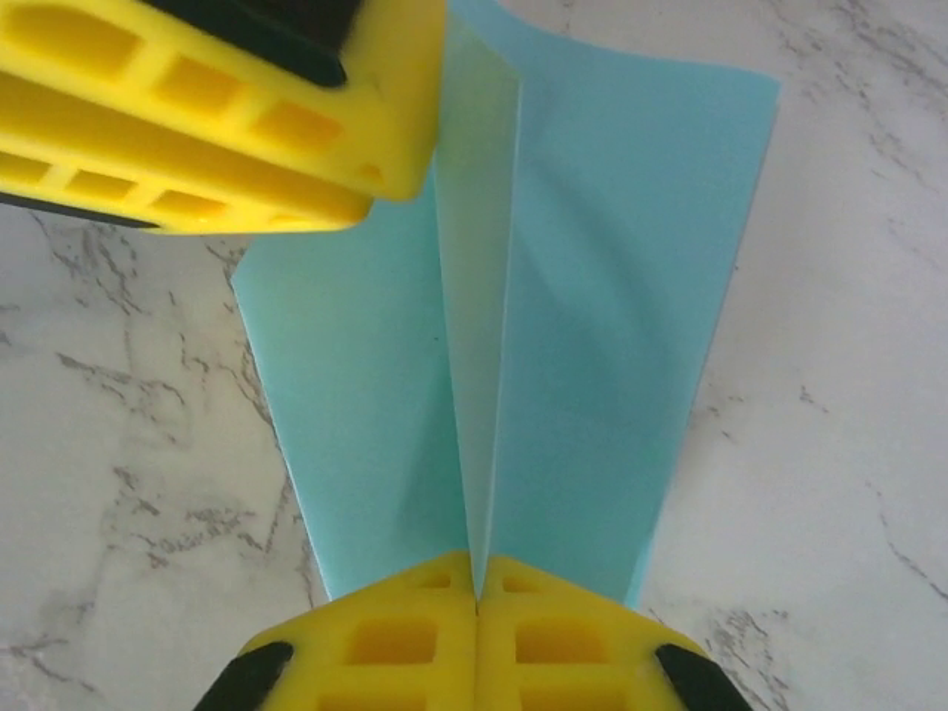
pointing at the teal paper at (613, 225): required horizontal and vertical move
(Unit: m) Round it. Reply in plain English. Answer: Relative to where the gripper currently aims, the teal paper at (613, 225) lies 0.03 m to the right and 0.05 m up.
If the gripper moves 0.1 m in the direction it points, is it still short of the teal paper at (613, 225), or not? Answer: Nope
